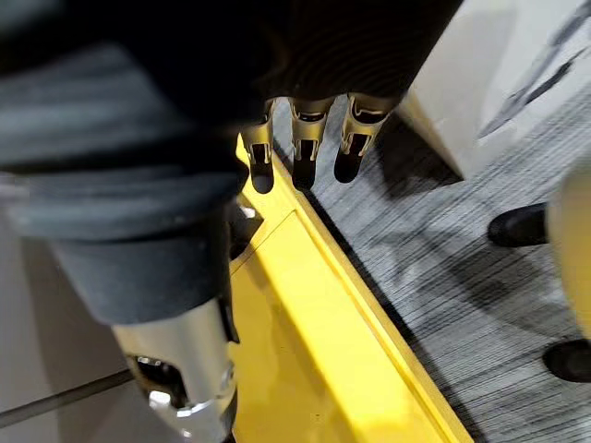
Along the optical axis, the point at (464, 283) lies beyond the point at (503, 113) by 0.193 m.
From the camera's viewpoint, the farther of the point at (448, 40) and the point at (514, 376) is the point at (514, 376).
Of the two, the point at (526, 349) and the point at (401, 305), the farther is the point at (401, 305).
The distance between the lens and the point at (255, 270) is 0.554 m.
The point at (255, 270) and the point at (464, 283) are 0.407 m apart.
